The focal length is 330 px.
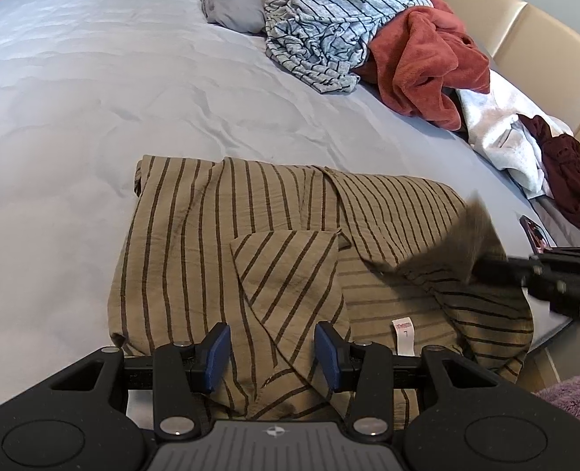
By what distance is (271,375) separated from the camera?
149 mm

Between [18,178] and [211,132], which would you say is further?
[211,132]

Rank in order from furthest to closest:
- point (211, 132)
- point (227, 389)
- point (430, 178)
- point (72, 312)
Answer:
point (430, 178)
point (211, 132)
point (72, 312)
point (227, 389)

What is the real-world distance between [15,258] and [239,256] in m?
0.166

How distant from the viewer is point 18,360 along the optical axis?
136 millimetres

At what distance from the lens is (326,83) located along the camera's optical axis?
521 mm

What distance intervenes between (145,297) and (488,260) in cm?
21.6

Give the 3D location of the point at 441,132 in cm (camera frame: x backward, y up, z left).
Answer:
(-61.9, 22.1, -32.1)

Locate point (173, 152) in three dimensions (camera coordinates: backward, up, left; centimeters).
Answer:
(-29.5, 8.1, 11.1)

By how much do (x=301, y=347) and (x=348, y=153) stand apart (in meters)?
0.300

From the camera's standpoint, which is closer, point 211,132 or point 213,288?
point 213,288

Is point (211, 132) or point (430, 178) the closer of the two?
point (211, 132)

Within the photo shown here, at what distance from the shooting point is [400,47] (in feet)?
1.790

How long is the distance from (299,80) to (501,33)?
3.623 ft

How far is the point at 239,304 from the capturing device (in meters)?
0.170

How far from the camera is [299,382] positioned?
150mm

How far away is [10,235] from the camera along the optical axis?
0.181 metres

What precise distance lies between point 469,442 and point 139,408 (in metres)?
0.164

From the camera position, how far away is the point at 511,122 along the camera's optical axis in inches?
22.83

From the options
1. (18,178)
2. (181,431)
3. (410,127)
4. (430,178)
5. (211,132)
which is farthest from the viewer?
(410,127)

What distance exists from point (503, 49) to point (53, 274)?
1505 mm

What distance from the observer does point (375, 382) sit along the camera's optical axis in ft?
0.253

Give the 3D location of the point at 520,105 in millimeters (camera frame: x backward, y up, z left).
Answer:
(-613, 324, -567)
